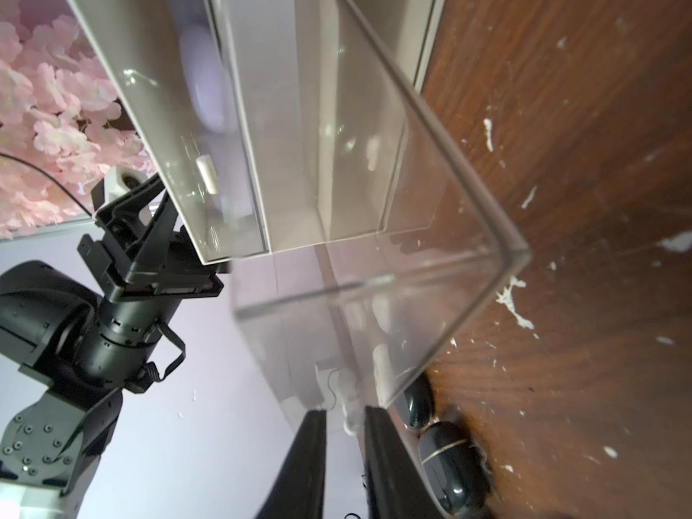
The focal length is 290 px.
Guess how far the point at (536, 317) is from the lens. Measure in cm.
11.9 cm
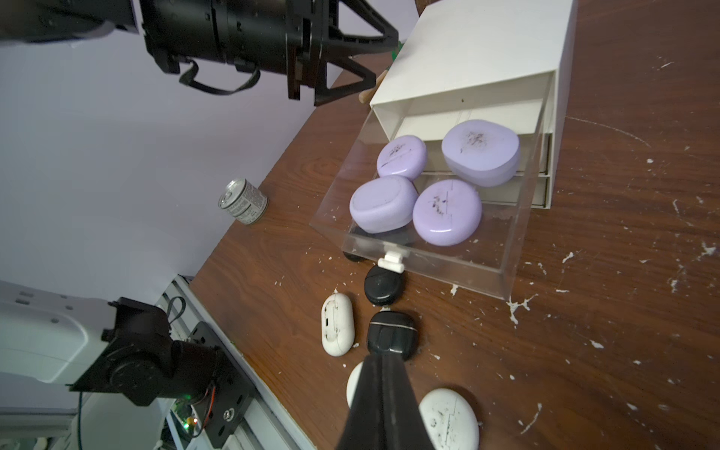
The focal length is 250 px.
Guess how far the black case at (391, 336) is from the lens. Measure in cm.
25.9 cm
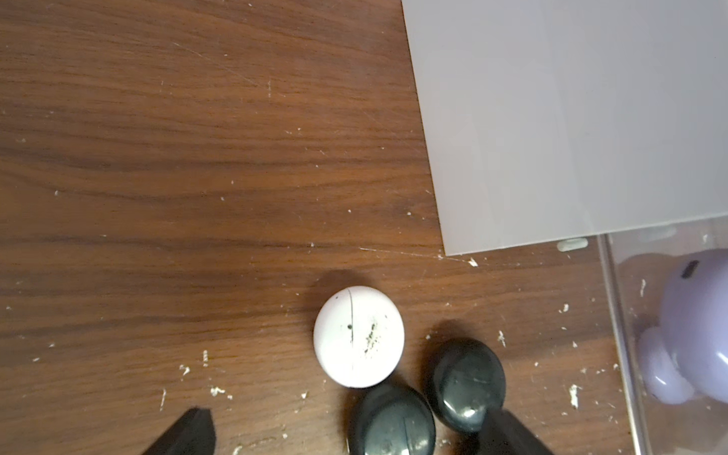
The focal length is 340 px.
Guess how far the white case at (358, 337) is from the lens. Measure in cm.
17.5 cm
